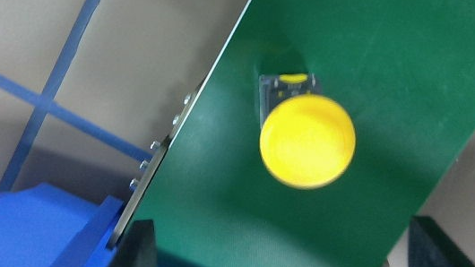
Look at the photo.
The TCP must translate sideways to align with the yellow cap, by 13 mm right.
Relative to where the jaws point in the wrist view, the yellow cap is 34 mm up.
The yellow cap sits 172 mm from the camera.
